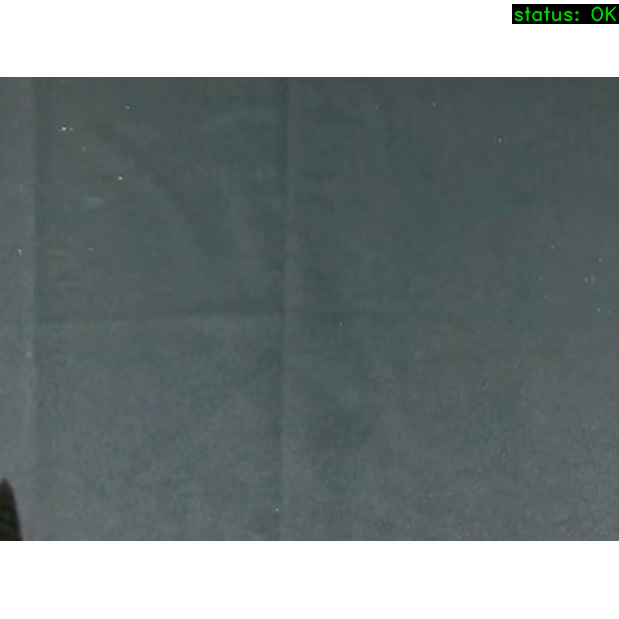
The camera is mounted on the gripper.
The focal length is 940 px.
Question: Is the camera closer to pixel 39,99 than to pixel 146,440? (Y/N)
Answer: N

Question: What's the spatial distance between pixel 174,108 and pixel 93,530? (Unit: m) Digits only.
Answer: 0.206

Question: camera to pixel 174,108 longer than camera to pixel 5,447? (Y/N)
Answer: Y

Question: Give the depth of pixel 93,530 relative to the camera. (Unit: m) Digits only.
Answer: 0.354

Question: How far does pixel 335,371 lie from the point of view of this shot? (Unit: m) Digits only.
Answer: 0.383

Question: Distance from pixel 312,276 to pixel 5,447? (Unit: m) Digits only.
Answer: 0.139

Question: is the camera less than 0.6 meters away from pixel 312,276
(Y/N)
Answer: Y

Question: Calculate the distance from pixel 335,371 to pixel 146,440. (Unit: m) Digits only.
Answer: 0.079

